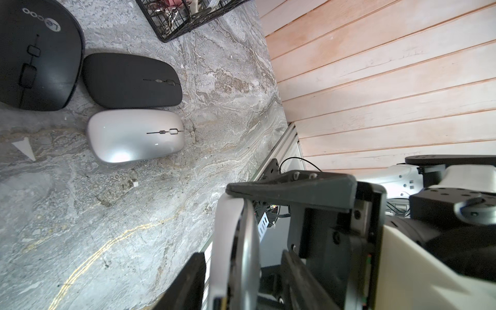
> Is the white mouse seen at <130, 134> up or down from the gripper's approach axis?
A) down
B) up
B)
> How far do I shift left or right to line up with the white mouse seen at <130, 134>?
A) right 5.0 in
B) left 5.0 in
B)
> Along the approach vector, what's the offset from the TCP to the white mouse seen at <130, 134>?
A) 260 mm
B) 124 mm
B)
